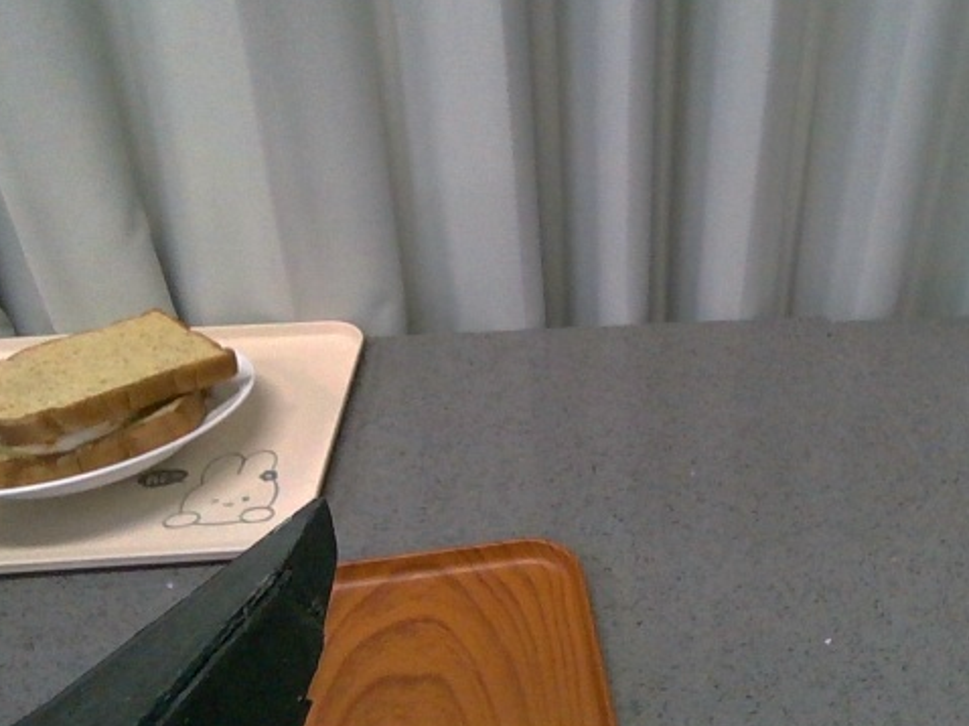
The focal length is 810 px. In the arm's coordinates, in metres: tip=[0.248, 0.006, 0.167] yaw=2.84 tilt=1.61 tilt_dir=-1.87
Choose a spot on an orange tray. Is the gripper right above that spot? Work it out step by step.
Orange tray: at (453, 674)
Going straight down, the gripper lands: below the image
Gap right in the image ≈ -0.084 m
Gap up in the image ≈ 0.201 m
Image right, in the arm's axes = (cos(yaw), sin(yaw)) = (cos(2.84), sin(2.84)) = (-0.955, 0.297)
Image up, in the arm's axes = (-sin(yaw), cos(yaw)) = (-0.297, -0.955)
Move = gap right · image right + gap up · image up = -0.084 · (-0.955, 0.297) + 0.201 · (-0.297, -0.955) = (0.021, -0.217) m
Target = tip + move = (0.248, 0.006) + (0.021, -0.217) = (0.269, -0.211) m
Length of the move = √(0.021² + (-0.217)²) = 0.218 m
Lined up (within 0.02 m)? 0.218 ≥ 0.02, so no
